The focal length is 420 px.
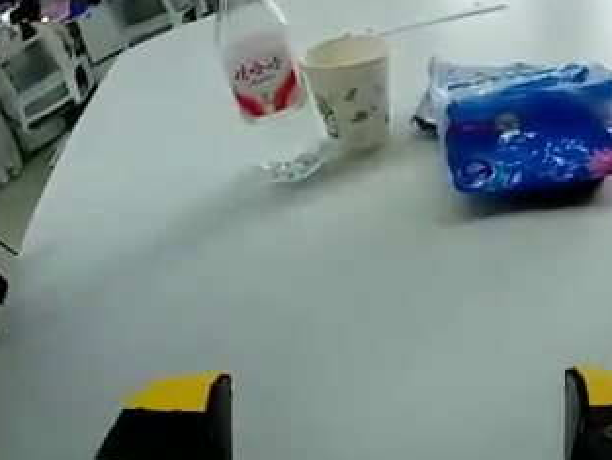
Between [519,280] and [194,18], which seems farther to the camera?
[194,18]

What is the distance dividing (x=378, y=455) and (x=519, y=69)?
36.2 cm

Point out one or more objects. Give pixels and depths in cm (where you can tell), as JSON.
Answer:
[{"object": "round white table", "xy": [347, 355], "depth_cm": 21.1}, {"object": "clear water bottle", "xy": [255, 61]}, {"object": "paper cup", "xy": [350, 92], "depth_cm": 29.0}]

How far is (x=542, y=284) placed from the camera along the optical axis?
199 mm

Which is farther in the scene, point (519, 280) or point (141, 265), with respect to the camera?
point (141, 265)

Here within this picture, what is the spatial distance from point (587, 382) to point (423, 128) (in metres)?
0.266

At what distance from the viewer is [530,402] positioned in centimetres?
16.0

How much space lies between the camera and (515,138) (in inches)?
9.64

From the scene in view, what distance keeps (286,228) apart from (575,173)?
200mm

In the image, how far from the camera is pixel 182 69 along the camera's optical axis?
658 mm

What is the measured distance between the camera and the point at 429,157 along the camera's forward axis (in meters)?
0.306

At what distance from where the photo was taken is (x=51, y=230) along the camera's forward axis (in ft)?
1.325

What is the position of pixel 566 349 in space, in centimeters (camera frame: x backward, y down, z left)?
(-17.0, 6.3, -12.5)

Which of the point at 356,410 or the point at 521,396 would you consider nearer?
the point at 521,396

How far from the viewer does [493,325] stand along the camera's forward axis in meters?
0.194

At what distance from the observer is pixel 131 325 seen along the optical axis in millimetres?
271

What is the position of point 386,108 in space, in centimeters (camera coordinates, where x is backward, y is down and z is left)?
(-31.5, -9.7, -6.2)

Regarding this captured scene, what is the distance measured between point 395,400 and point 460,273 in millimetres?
84
